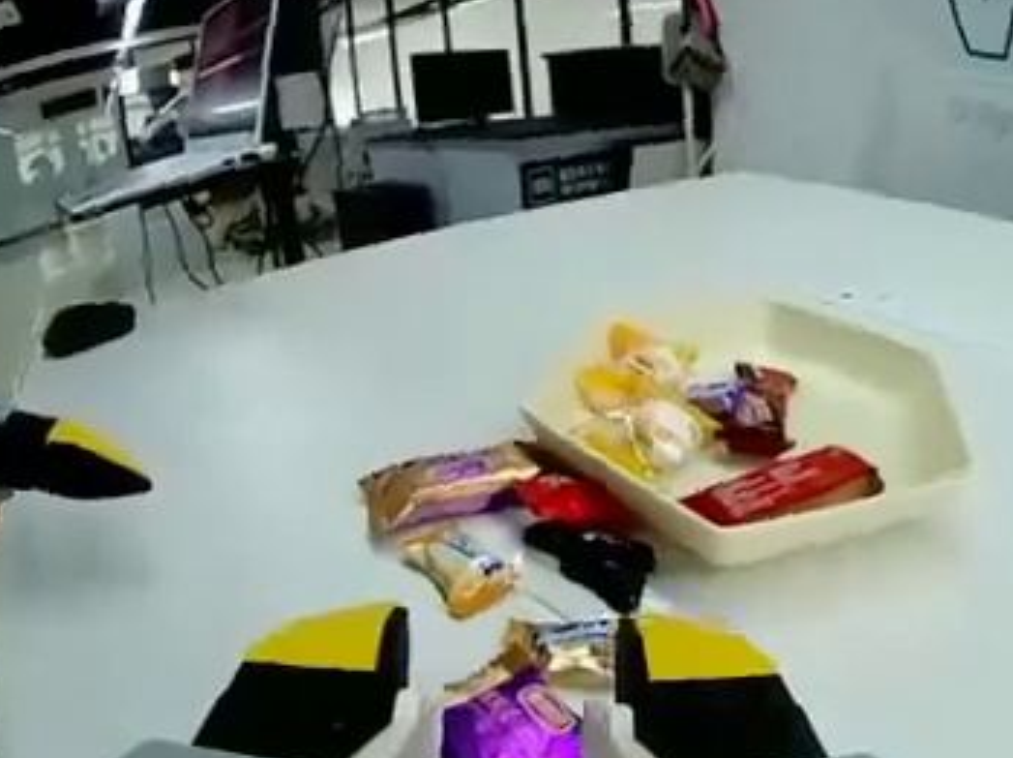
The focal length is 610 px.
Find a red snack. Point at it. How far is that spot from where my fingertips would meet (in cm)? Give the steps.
Where the fingertips would meet: at (554, 589), depth ≈ 12.8 cm
Red snack: at (573, 500), depth ≈ 22.7 cm
Forward = object depth − fingertip depth = 22.7 − 12.8 = 9.9 cm
Right of the fingertips ≈ 1.5 cm
Down from the fingertips ≈ 0.6 cm
Distance = √(forward² + right² + down²) = √(9.9² + 1.5² + 0.6²) = 10.0 cm
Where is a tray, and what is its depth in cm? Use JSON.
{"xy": [869, 390], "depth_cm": 29.9}
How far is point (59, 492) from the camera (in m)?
0.199
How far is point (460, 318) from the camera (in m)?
0.468
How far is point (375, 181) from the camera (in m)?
2.906
